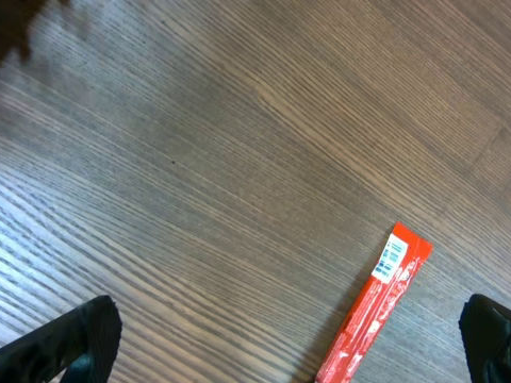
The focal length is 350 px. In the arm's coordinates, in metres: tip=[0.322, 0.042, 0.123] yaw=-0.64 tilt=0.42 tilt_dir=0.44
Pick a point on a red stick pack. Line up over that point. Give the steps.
Red stick pack: pixel (406, 251)
Going straight down, the gripper lands at: (249, 224)
Offset right in the image ≈ 0.113 m
Offset up in the image ≈ -0.023 m
Image right, in the arm's axes = (cos(yaw), sin(yaw)) = (cos(-0.64), sin(-0.64)) = (0.802, -0.597)
Image up, in the arm's axes = (-sin(yaw), cos(yaw)) = (0.597, 0.802)
Move = offset right × image right + offset up × image up = 0.113 × (0.802, -0.597) + (-0.023) × (0.597, 0.802) = (0.077, -0.086) m
New position = tip + move = (0.322, 0.042) + (0.077, -0.086) = (0.399, -0.044) m
Distance to move = √(0.077² + (-0.086)²) = 0.115 m
Already lined up (within 0.02 m)? 0.115 ≥ 0.02, so no
